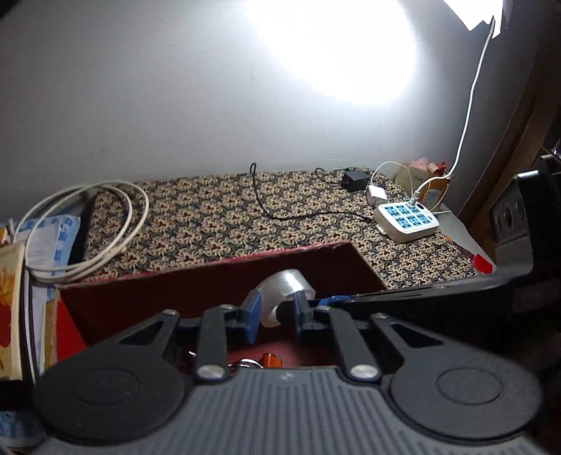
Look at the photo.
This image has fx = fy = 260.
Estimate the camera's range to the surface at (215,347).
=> 73mm, roughly.
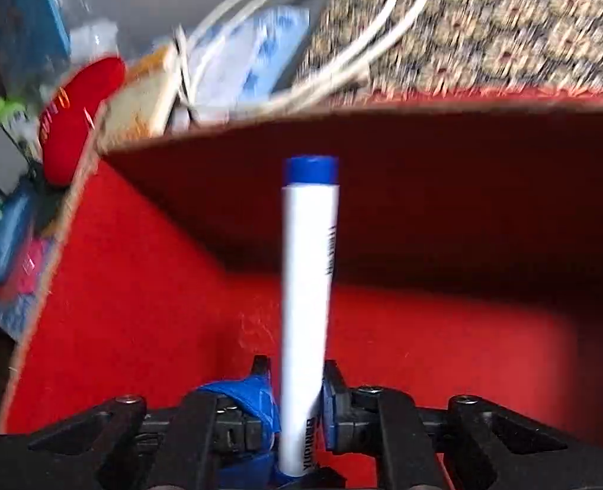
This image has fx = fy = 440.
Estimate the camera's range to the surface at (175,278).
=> 228mm, roughly.
